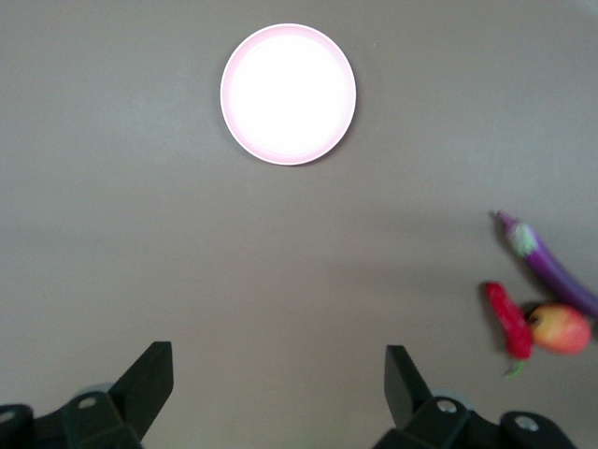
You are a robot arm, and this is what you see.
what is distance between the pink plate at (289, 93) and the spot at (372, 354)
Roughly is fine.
The vector from the pink plate at (289, 93) to the spot at (372, 354) has a length of 45 cm.
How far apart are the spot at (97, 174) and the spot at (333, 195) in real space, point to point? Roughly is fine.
In the real scene, the spot at (97, 174) and the spot at (333, 195) are separated by 38 cm, point to point.
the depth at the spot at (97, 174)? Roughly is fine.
Along the camera's viewing axis, the spot at (97, 174) is 57 cm out.
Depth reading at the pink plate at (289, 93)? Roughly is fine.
From the lens, the pink plate at (289, 93) is about 54 cm away.
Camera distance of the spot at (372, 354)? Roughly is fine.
Measured from the camera, the spot at (372, 354) is 62 cm away.
